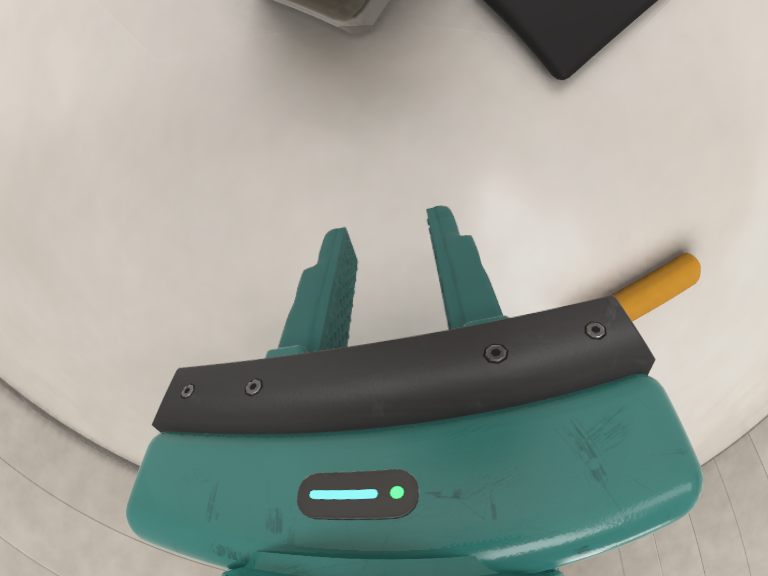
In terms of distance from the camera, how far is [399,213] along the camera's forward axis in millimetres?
262

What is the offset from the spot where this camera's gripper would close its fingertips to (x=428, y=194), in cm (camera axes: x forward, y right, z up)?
(10.0, 3.2, 4.9)

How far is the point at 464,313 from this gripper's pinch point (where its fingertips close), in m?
0.074

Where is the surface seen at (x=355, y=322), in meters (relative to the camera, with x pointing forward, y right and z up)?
(0.337, -0.029, -0.035)

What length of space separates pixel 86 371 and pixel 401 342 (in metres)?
0.697

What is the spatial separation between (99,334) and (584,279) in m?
0.639

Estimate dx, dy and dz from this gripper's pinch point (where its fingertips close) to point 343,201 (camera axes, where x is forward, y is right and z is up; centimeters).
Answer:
(10.5, -3.5, 4.4)

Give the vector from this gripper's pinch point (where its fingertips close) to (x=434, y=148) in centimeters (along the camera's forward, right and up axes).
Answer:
(7.7, 3.4, 7.8)

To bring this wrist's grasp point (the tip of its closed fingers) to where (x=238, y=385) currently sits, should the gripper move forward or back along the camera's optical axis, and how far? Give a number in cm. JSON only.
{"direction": "back", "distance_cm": 8.3}

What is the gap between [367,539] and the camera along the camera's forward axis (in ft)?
0.123

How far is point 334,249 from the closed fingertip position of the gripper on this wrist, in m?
0.030

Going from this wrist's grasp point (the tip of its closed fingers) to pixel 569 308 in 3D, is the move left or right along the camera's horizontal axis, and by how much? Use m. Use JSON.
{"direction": "right", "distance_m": 0.035}

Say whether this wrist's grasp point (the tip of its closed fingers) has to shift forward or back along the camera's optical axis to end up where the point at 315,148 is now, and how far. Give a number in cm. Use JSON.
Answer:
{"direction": "forward", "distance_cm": 7.8}

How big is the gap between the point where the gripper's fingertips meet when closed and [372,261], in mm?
141

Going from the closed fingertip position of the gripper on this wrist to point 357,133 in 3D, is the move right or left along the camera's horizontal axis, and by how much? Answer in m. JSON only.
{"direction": "left", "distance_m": 0.022}

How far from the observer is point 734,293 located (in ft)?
1.005

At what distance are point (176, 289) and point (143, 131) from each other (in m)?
0.171

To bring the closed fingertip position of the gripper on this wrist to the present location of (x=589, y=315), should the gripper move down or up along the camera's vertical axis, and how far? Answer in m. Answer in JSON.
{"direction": "down", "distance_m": 0.029}

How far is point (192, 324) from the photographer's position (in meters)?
0.346

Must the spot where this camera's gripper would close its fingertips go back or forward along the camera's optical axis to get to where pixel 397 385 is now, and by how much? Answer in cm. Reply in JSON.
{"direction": "back", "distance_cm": 9.2}
